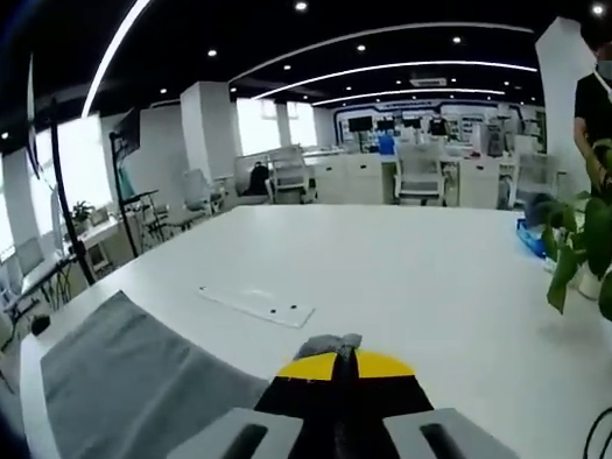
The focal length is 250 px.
> Which object, the spot at x=237, y=149 or the spot at x=372, y=190, has more distance to the camera?
1. the spot at x=372, y=190
2. the spot at x=237, y=149
2.
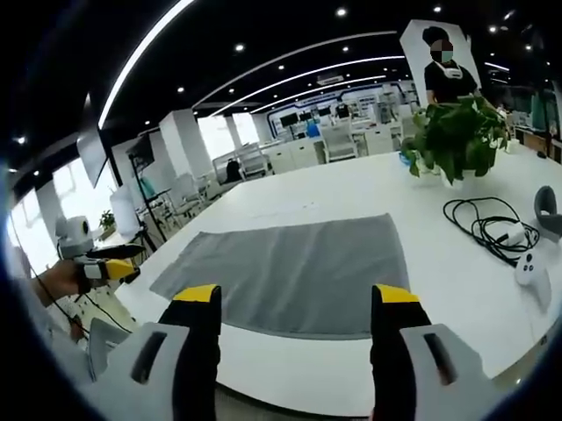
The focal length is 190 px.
> Which object, the spot at x=201, y=273 or the spot at x=197, y=300, has more distance to the camera?
1. the spot at x=197, y=300
2. the spot at x=201, y=273
2.
